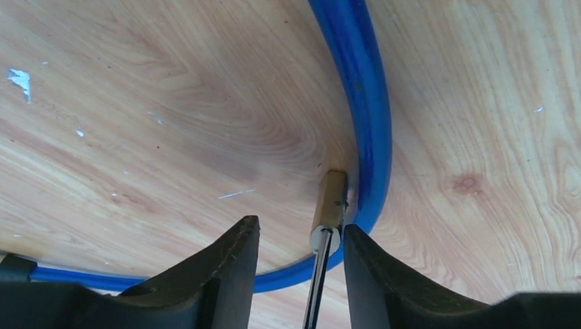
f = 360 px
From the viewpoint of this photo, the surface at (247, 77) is 11.6 centimeters away.
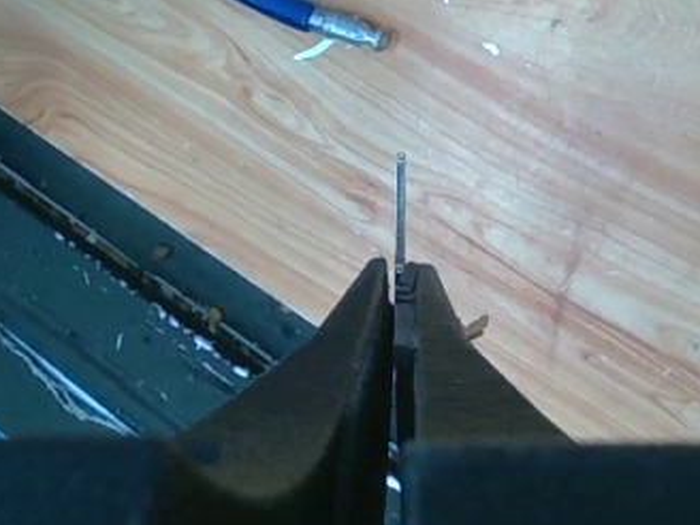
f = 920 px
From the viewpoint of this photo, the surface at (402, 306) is 12.3 centimeters away.
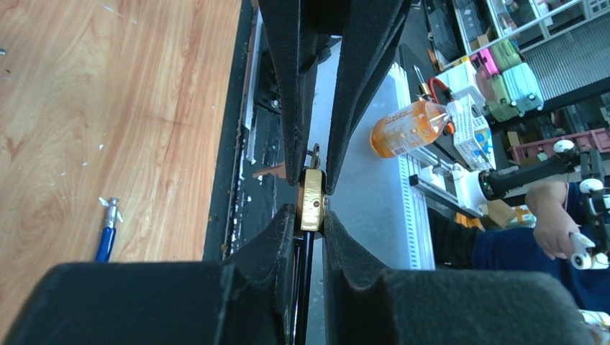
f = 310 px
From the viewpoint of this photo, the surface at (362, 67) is 10.6 centimeters away.
